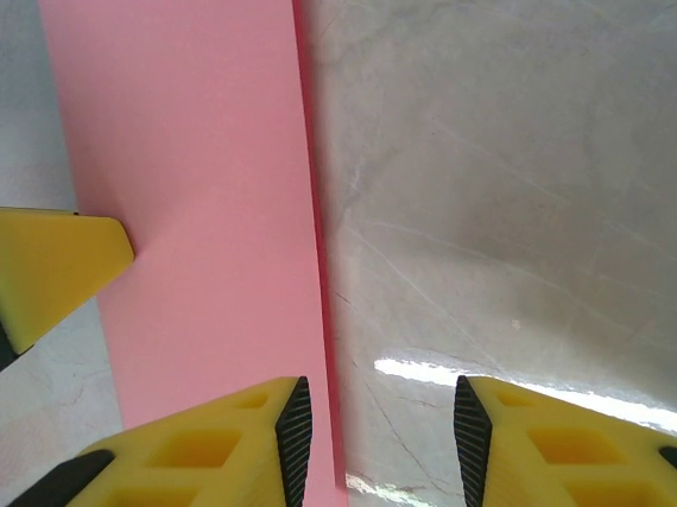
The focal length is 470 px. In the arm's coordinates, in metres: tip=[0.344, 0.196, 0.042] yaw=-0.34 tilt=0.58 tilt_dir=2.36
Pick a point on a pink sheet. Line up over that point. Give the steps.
Pink sheet: at (170, 31)
Spot straight below the gripper: (443, 336)
Gap right in the picture ~ -0.088 m
Gap up in the picture ~ 0.080 m
Picture right, in the arm's axes = (cos(yaw), sin(yaw)) = (cos(-0.34), sin(-0.34)) = (0.943, -0.333)
Picture up, in the arm's axes = (-sin(yaw), cos(yaw)) = (0.333, 0.943)
Move = gap right * picture right + gap up * picture up = -0.088 * (0.943, -0.333) + 0.080 * (0.333, 0.943) = (-0.056, 0.105) m
Goal = tip + move = (0.344, 0.196) + (-0.056, 0.105) = (0.288, 0.301) m
Length of the move = sqrt((-0.056)**2 + 0.105**2) = 0.119 m
Already lined up (within 0.02 m)? 0.119 >= 0.02, so no
